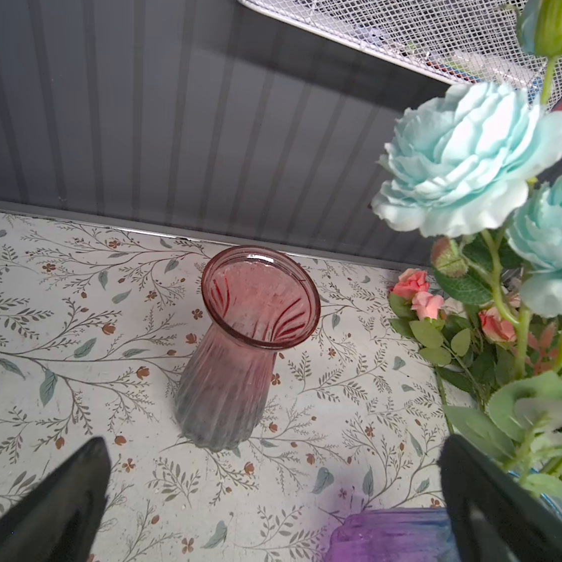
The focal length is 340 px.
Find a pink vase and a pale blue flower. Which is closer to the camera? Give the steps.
Pink vase: at (259, 292), depth ≈ 30.9 cm
Pale blue flower: at (468, 148), depth ≈ 12.4 cm
Comparison: 12.4 < 30.9
Closer to the camera: pale blue flower
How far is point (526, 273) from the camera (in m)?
0.151
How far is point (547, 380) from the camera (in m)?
0.156
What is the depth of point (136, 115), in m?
0.482
